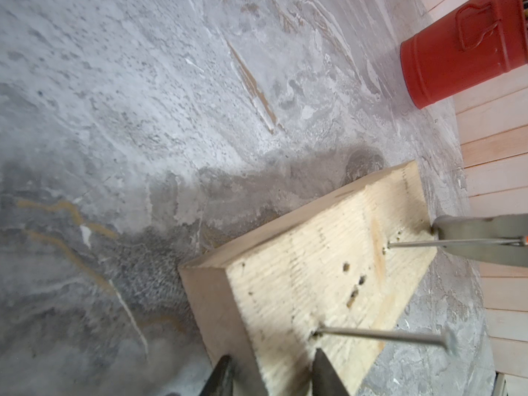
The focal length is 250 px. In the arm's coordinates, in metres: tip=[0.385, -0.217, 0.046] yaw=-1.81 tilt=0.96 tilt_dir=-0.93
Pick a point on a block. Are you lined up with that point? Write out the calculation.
Block: pixel (307, 272)
Spot straight below the gripper: (272, 362)
Gap right in the picture ≈ 0.009 m
Gap up in the picture ≈ 0.032 m
Picture right, in the arm's axes = (cos(yaw), sin(yaw)) = (cos(-1.81), sin(-1.81)) = (-0.237, -0.972)
Picture up, in the arm's axes = (-sin(yaw), cos(yaw)) = (0.972, -0.237)
Move = gap right × picture right + gap up × picture up = 0.009 × (-0.237, -0.972) + 0.032 × (0.972, -0.237) = (0.029, -0.016) m
Target = tip + move = (0.385, -0.217) + (0.029, -0.016) = (0.414, -0.233) m
Length of the move = √(0.029² + (-0.016)²) = 0.033 m
Lined up (within 0.02 m)? 0.033 ≥ 0.02, so no
